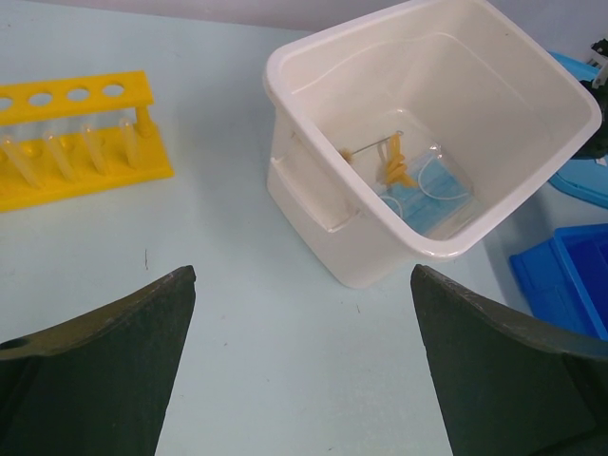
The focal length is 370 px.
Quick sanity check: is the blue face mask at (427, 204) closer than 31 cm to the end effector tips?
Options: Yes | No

No

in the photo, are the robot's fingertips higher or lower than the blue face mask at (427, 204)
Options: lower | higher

lower

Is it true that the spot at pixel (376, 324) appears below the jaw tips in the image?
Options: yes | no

yes

